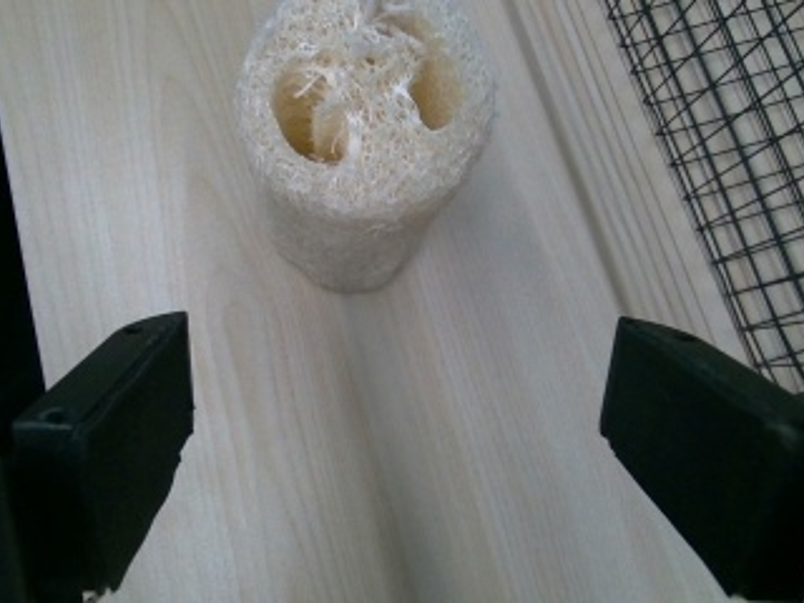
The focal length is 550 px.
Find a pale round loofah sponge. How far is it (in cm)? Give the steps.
Location: (365, 89)
Edge pixels: (247, 145), (481, 145)
Size in the image = 481 − 247 = 234 px
True size ≈ 5.5 cm
Distance from the camera = focal length × true size ÷ size in the image = 550 × 5.5 ÷ 234 = 12.9 cm
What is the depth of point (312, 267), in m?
0.183
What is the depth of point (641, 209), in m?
0.205
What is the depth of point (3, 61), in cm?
21.8
